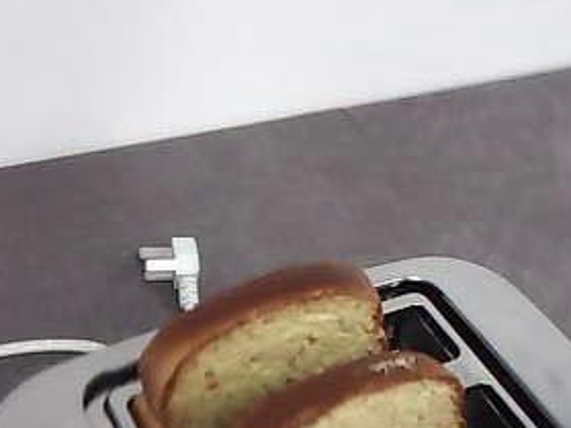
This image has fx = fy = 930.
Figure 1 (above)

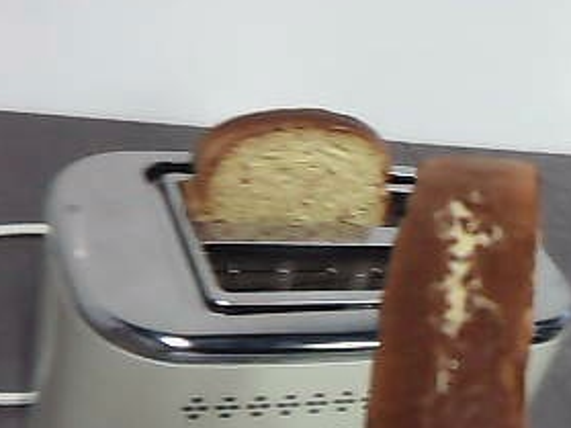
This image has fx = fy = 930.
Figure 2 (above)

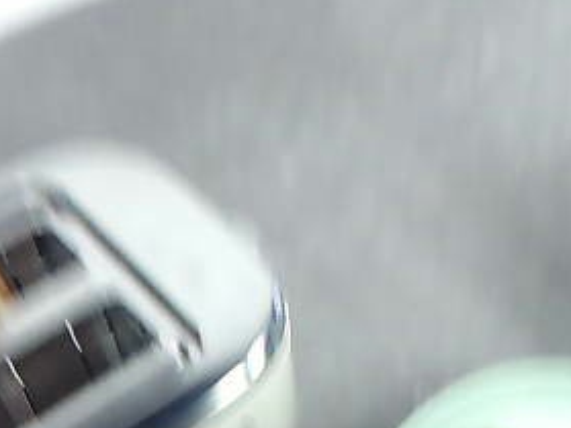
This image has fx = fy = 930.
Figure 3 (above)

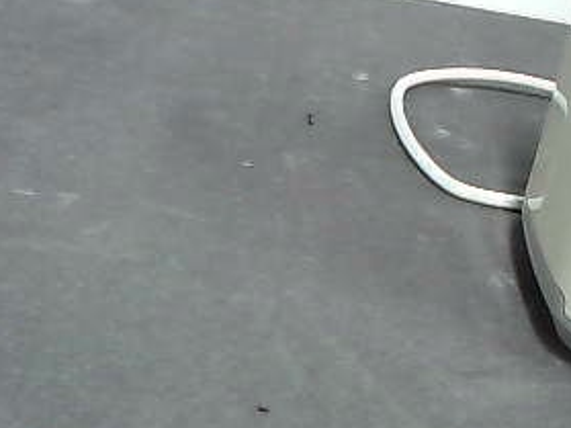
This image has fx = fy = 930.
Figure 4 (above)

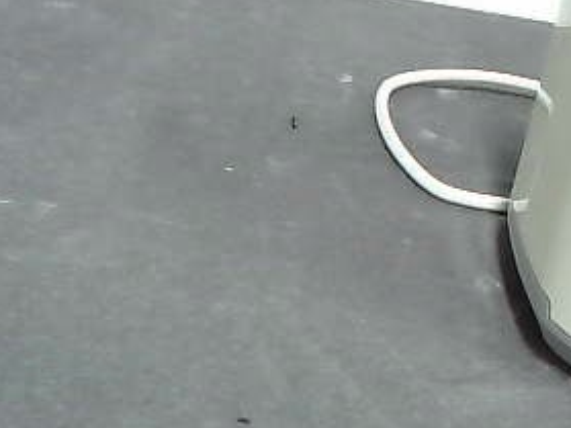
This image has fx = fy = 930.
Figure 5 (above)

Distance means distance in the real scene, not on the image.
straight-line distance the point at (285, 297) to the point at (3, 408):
11.5cm
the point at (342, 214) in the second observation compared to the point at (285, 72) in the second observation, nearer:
The point at (342, 214) in the second observation
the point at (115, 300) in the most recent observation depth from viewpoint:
36.2cm
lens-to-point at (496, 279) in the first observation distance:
43.6cm
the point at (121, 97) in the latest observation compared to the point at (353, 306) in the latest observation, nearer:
The point at (353, 306) in the latest observation
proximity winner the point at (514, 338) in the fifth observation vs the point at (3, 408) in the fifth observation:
The point at (3, 408) in the fifth observation
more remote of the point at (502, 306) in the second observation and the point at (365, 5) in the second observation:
The point at (365, 5) in the second observation
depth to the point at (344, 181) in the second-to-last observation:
47.4cm
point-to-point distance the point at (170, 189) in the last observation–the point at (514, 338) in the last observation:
17.5cm
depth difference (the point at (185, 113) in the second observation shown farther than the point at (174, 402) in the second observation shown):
52.1cm
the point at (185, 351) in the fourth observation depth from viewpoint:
33.7cm
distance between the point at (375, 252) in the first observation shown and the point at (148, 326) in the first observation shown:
18.5cm
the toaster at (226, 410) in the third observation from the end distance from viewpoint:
34.4cm
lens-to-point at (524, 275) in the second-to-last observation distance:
41.2cm
